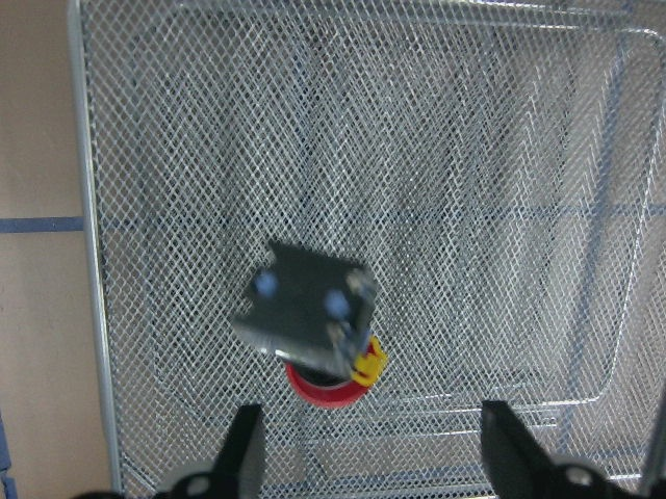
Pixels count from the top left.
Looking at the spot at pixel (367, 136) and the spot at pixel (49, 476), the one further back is the spot at pixel (49, 476).
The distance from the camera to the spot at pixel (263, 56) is three hundred eleven millimetres.
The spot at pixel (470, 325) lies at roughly three hundred fifty-six millimetres from the camera.
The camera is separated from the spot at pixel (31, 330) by three hundred fifty-one millimetres.
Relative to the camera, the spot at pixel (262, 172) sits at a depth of three hundred thirty-one millimetres.
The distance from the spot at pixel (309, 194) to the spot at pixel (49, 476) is three hundred nine millimetres.
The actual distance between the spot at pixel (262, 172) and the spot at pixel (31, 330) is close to two hundred six millimetres.
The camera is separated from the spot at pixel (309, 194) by three hundred thirty-five millimetres.
